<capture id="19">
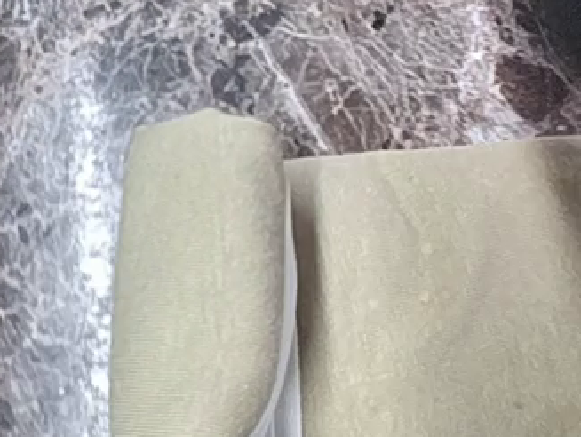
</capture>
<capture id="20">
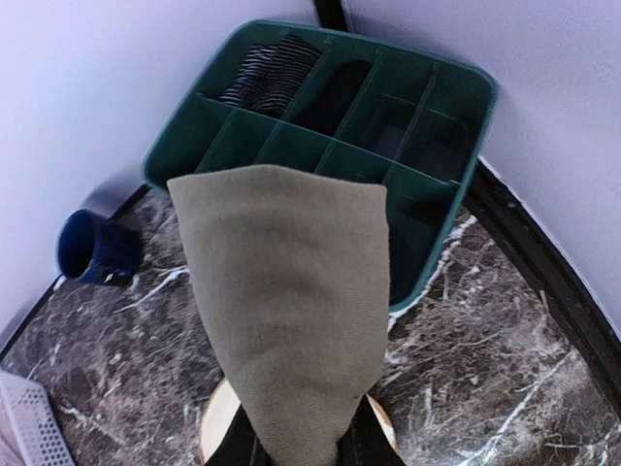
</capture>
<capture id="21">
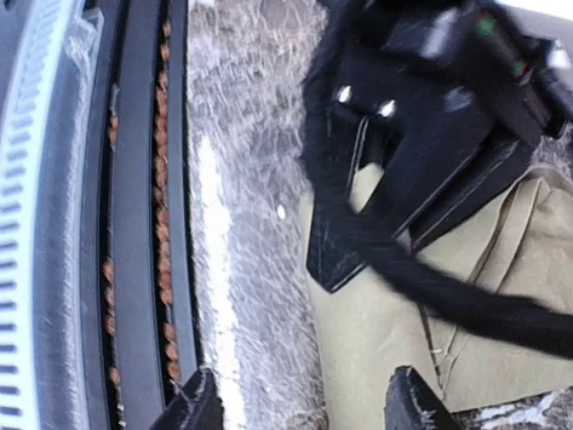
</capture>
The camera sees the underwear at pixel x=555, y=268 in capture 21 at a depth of 5.8 inches.
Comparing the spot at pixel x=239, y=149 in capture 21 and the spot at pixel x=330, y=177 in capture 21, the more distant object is the spot at pixel x=239, y=149 in capture 21.
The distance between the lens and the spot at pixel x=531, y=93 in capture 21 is 4.3 inches.
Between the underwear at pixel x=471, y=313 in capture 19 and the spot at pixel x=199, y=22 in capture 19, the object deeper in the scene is the spot at pixel x=199, y=22 in capture 19.
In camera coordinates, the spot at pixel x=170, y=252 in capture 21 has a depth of 7.2 inches.
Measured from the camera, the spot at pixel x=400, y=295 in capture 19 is 4.4 inches away.
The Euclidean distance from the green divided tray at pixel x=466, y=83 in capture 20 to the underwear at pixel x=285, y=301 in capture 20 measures 12.0 inches.
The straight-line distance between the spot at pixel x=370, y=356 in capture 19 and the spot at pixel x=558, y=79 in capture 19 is 3.0 inches.
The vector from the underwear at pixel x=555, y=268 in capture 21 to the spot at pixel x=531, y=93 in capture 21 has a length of 3.1 inches.
